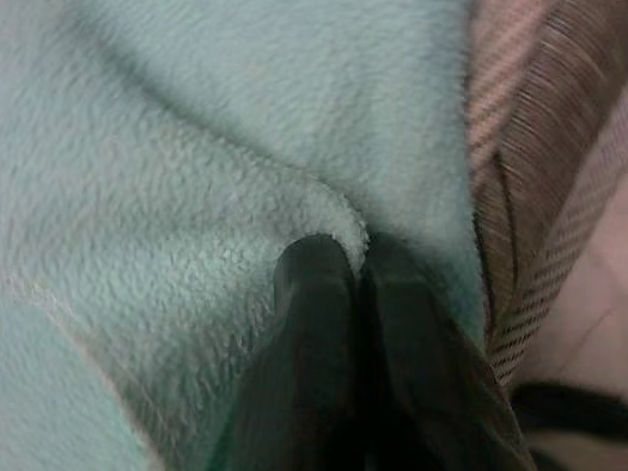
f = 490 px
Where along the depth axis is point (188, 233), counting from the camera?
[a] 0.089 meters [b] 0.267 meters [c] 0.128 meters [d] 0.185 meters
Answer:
a
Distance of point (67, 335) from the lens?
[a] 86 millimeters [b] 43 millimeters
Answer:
a
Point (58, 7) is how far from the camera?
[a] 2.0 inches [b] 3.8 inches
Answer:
b
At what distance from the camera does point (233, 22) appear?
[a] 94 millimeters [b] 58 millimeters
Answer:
a
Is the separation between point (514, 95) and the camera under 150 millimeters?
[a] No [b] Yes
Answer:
b
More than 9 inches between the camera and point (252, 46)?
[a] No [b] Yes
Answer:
a
